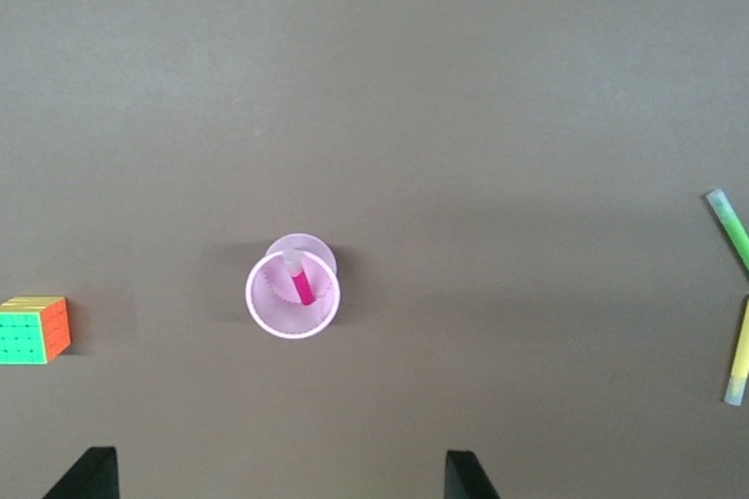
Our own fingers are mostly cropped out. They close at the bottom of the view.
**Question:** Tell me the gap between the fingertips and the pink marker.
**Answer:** From the end effector fingertips to the pink marker it is 0.365 metres.

